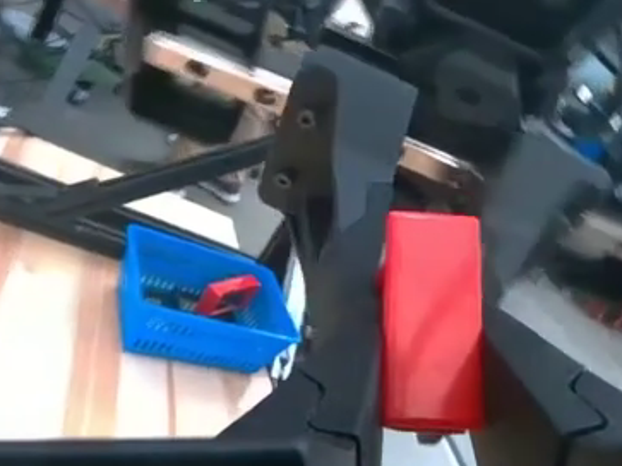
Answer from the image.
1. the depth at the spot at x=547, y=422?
6 centimetres.
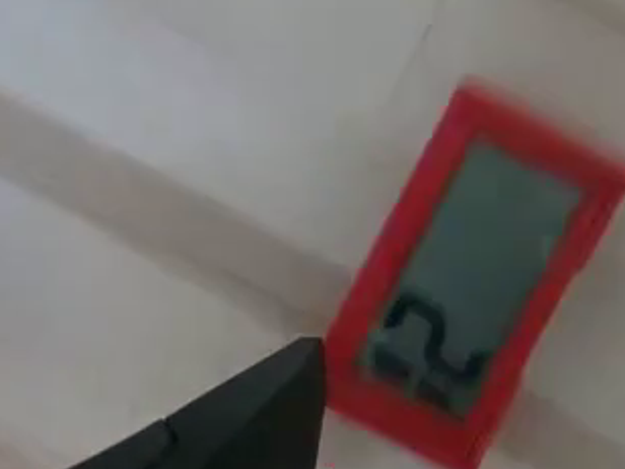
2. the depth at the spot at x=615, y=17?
13 centimetres.
